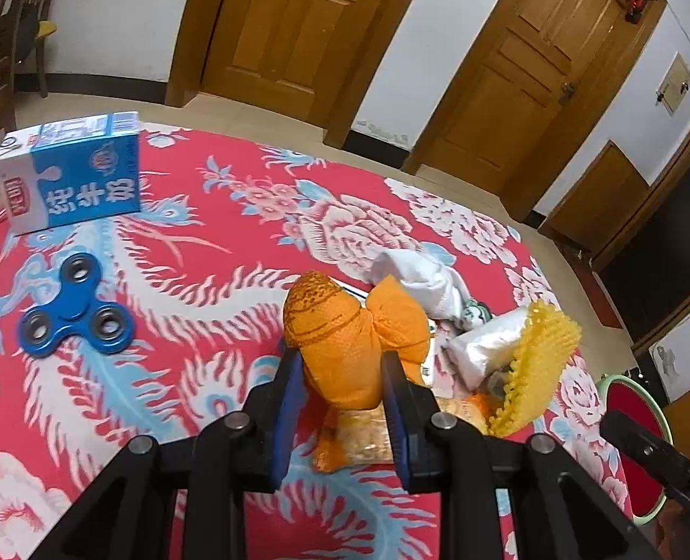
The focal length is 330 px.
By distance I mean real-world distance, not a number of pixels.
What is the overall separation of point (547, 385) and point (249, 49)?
1912 mm

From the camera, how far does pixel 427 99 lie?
1439mm

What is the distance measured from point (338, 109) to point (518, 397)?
164.8 cm

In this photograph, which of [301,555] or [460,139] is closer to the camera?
[301,555]

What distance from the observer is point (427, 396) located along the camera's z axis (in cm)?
9.5

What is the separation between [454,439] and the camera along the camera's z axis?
0.231ft

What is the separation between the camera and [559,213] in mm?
1949

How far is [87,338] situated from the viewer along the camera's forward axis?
5.09 inches

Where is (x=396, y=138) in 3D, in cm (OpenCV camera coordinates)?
(27.5, -75.3, 161.8)

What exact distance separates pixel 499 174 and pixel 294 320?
2.319 meters

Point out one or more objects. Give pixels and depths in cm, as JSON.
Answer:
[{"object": "red flowered worktop", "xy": [189, 295], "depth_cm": 17.8}, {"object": "blue spinner", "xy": [74, 309], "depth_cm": 12.9}, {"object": "milk carton", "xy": [74, 172], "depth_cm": 14.6}, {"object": "crumpled white tissue", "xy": [424, 282], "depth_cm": 19.9}]

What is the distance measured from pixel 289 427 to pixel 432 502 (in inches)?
4.67

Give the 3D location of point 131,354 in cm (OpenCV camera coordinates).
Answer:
(-11.0, 3.9, 14.1)

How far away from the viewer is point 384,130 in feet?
5.180

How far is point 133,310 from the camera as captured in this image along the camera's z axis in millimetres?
156

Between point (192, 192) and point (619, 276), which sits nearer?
point (192, 192)

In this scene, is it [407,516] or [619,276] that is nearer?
[407,516]

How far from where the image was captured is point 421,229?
1.054 feet
